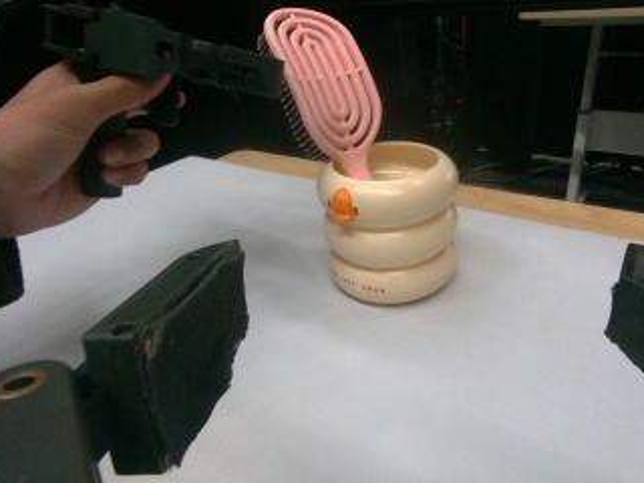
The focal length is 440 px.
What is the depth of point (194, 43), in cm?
23.7
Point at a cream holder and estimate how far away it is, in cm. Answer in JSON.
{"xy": [391, 216], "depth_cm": 28.6}
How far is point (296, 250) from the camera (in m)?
0.407
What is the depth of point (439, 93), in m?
1.909
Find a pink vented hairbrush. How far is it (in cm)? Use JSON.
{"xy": [304, 37], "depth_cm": 30.3}
